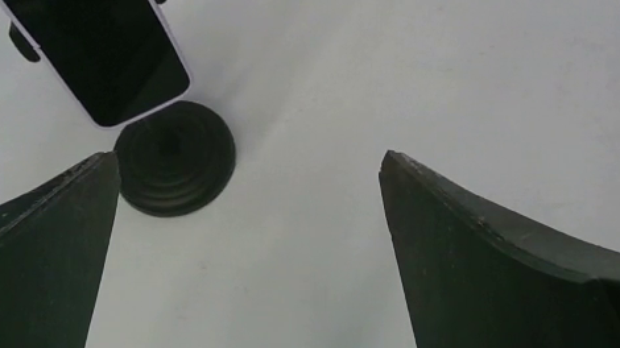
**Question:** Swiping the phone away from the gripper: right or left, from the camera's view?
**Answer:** left

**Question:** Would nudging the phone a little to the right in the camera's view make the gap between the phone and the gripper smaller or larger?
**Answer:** smaller

